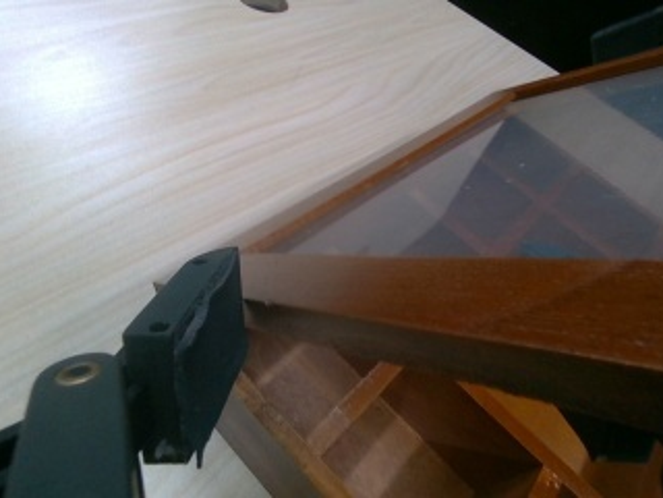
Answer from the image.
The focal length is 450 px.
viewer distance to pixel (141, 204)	24.2 cm
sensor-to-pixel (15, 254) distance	20.6 cm
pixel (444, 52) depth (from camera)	45.9 cm
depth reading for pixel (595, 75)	26.9 cm
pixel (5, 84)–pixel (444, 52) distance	37.9 cm
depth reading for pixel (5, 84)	26.9 cm
